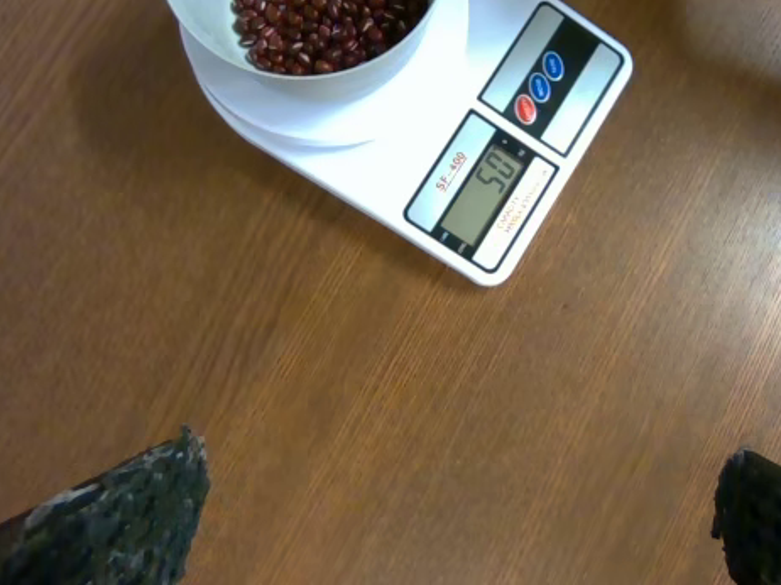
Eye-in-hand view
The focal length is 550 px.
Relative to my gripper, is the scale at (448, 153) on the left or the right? left
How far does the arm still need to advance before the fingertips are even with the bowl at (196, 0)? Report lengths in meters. 0.194 m along the approach axis.
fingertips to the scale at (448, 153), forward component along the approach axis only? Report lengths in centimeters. Estimated 21.0 cm.
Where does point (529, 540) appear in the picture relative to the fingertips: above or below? In the picture, point (529, 540) is below the fingertips.
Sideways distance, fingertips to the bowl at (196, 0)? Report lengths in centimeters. That's 11.8 cm left.
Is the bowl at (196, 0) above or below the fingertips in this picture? In the picture, the bowl at (196, 0) is above the fingertips.
